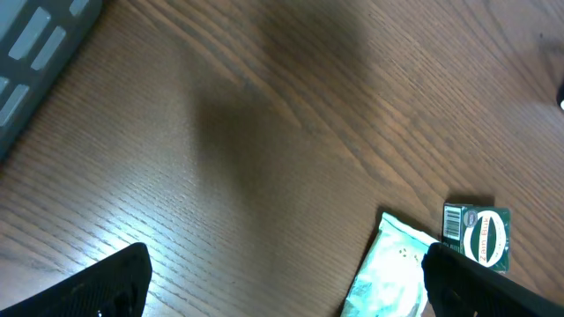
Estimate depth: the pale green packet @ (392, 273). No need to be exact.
10 in

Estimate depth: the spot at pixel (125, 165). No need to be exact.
8 in

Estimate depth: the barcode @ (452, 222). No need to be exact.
11 in

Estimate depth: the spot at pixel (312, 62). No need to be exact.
10 in

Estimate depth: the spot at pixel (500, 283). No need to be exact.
3 in

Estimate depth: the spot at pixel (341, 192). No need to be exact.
10 in

